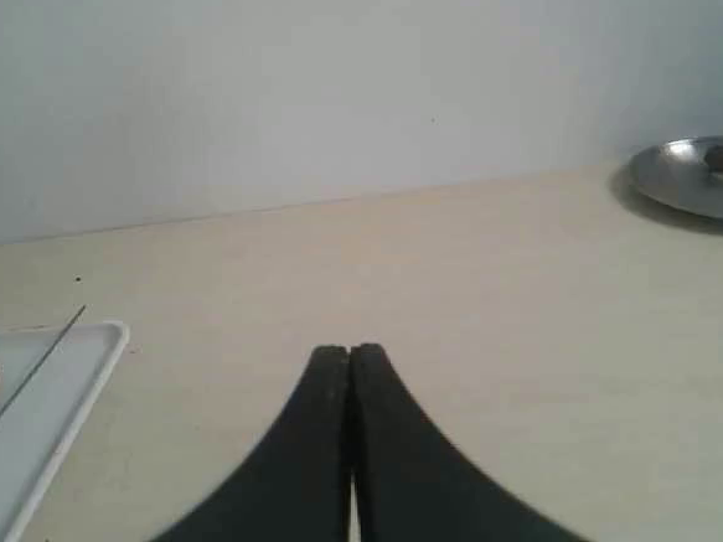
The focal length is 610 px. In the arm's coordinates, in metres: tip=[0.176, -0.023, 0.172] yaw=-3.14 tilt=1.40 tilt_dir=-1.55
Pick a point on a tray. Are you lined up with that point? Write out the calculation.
Tray: at (57, 413)
Spot straight below the gripper: below the image
Gap right in the image: about -0.218 m
Gap up in the image: about 0.214 m
Image right, in the arm's axes = (cos(yaw), sin(yaw)) = (cos(-3.14), sin(-3.14)) = (-1.000, -0.002)
Image up, in the arm's axes = (-sin(yaw), cos(yaw)) = (0.002, -1.000)
Move = gap right * image right + gap up * image up = -0.218 * (-1.000, -0.002) + 0.214 * (0.002, -1.000) = (0.218, -0.214) m
Target = tip + move = (0.176, -0.023) + (0.218, -0.214) = (0.394, -0.237) m
Distance to move = sqrt(0.218^2 + (-0.214)^2) = 0.305 m
Lined up (within 0.02 m)? 0.305 >= 0.02, so no
